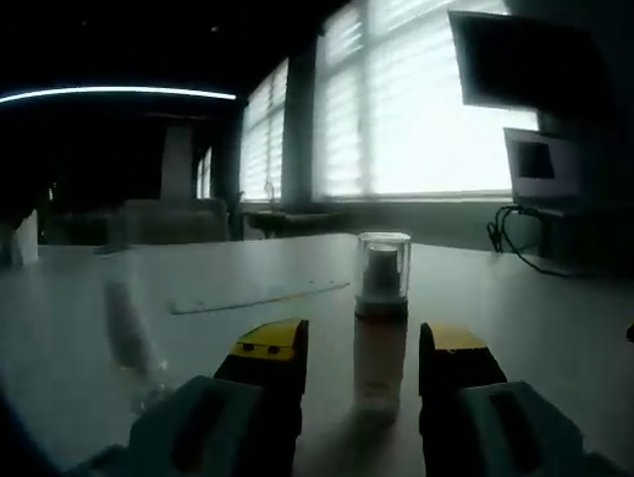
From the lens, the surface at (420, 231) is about 1285 millimeters away.
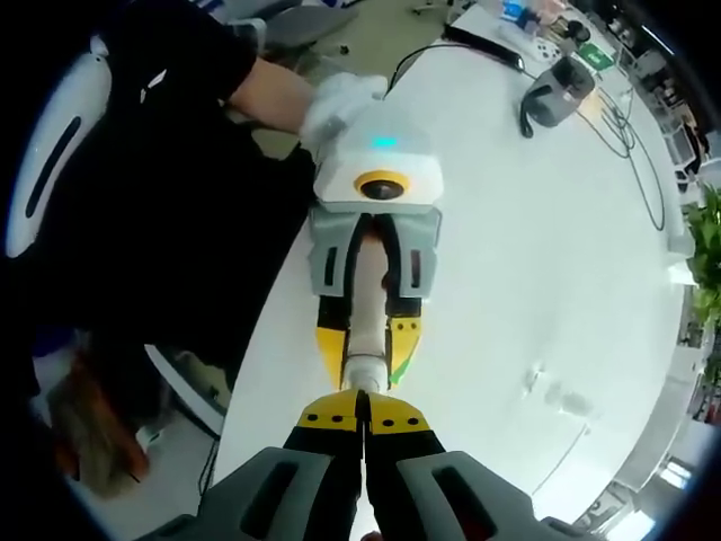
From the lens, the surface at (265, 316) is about 239 millimeters away.
